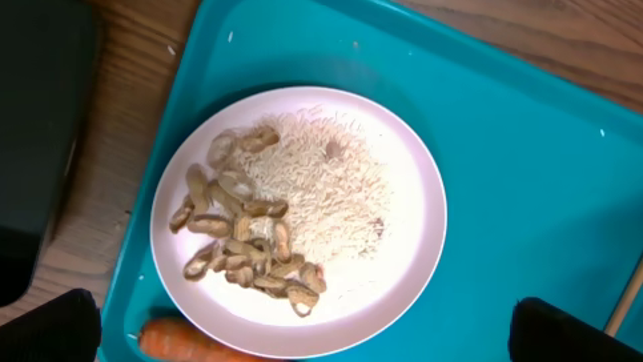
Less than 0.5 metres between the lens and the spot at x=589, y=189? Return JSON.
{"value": true}
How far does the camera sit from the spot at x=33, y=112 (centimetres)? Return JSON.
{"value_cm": 24.4}
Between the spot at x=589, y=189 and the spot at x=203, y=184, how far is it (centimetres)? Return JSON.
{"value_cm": 27.3}
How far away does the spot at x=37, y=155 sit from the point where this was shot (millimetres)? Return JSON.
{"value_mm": 252}
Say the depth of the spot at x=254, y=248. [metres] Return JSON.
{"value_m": 0.273}
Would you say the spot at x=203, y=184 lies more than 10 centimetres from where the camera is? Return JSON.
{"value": true}
